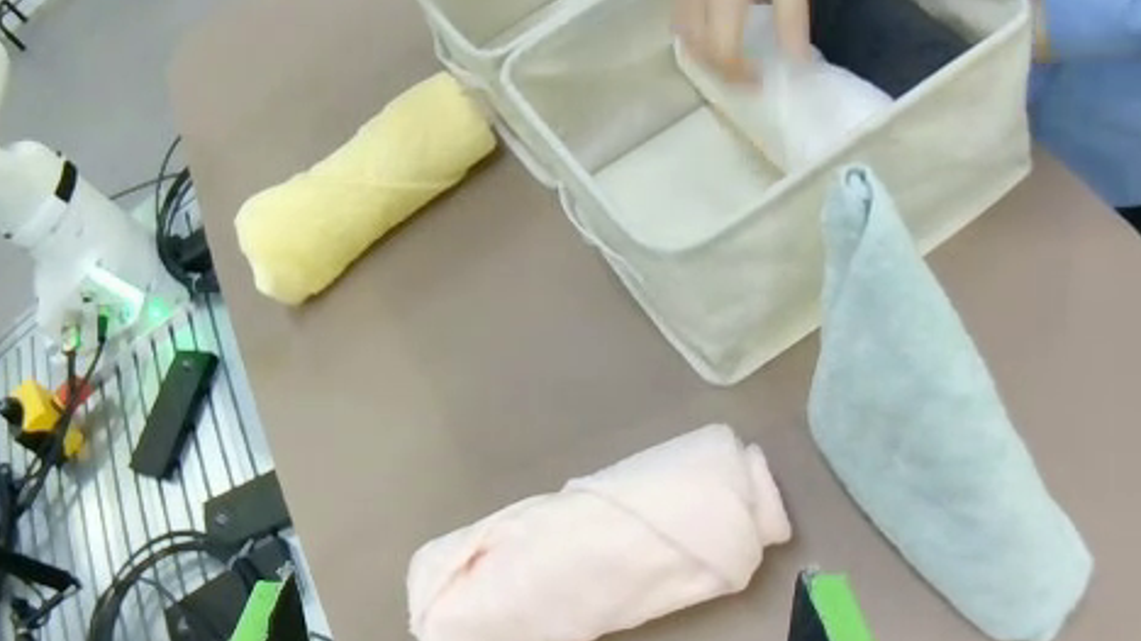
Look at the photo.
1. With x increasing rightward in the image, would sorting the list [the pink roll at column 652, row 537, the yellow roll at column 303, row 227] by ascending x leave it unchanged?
no
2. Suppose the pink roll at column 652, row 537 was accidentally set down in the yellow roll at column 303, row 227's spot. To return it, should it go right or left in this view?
right
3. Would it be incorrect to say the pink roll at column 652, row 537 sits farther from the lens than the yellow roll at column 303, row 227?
yes
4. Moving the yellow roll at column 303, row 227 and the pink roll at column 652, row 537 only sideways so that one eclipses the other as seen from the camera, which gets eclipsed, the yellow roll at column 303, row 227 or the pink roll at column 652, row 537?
the yellow roll
